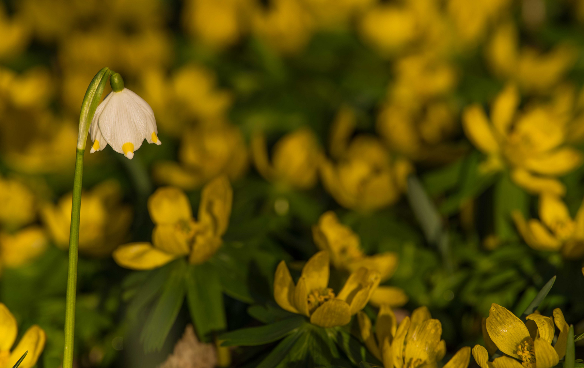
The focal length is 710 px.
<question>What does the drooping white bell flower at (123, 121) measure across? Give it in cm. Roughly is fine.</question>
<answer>2 cm</answer>
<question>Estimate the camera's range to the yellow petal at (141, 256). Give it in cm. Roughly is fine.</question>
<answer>23 cm</answer>
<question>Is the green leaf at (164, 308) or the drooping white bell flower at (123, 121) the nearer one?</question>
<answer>The drooping white bell flower</answer>
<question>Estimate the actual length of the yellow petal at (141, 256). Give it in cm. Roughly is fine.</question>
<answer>2 cm</answer>
